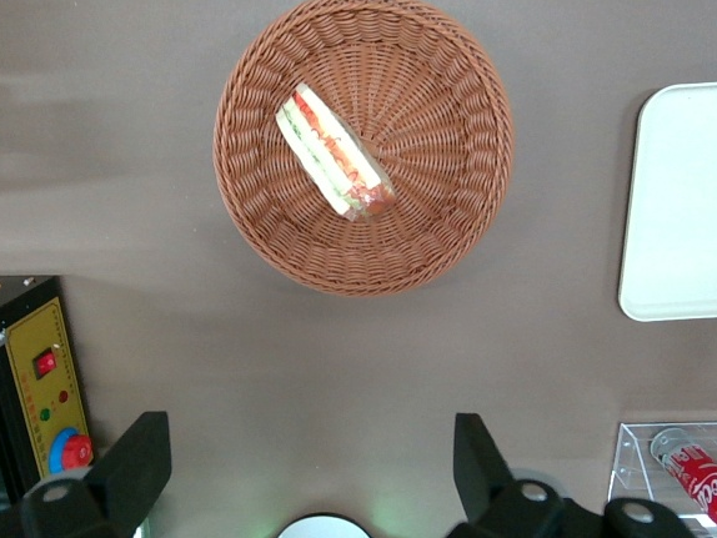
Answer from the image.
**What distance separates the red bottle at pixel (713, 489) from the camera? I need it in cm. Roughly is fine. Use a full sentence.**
The distance between the lens and the red bottle at pixel (713, 489) is 53 cm.

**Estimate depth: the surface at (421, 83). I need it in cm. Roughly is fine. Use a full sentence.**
From the lens, the surface at (421, 83) is about 49 cm away.

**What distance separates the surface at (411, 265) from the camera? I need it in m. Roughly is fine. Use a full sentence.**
From the viewpoint of this photo, the surface at (411, 265) is 0.52 m away.

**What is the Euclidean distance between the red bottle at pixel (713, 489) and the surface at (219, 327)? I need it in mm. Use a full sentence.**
The straight-line distance between the red bottle at pixel (713, 489) and the surface at (219, 327) is 587 mm.

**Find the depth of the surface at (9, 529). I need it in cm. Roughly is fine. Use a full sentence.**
The distance from the camera to the surface at (9, 529) is 10 cm.

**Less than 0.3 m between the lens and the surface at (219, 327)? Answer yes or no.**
no

